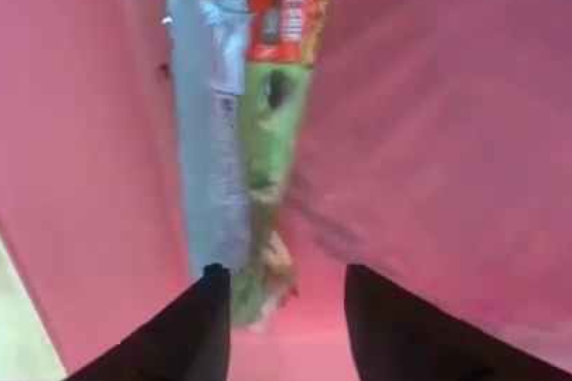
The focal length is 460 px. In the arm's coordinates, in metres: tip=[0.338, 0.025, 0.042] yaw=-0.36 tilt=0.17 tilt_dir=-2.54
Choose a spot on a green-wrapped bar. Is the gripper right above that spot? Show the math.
Green-wrapped bar: at (264, 115)
Where the gripper would land: (301, 203)
Offset right in the image ~ -0.010 m
Offset up in the image ~ 0.040 m
Image right, in the arm's axes = (cos(yaw), sin(yaw)) = (cos(-0.36), sin(-0.36)) = (0.936, -0.352)
Image up, in the arm's axes = (-sin(yaw), cos(yaw)) = (0.352, 0.936)
Move = offset right * image right + offset up * image up = -0.010 * (0.936, -0.352) + 0.040 * (0.352, 0.936) = (0.005, 0.041) m
New position = tip + move = (0.338, 0.025) + (0.005, 0.041) = (0.343, 0.066) m
Length of the move = sqrt(0.005**2 + 0.041**2) = 0.041 m
Lined up (within 0.02 m)? 0.041 >= 0.02, so no
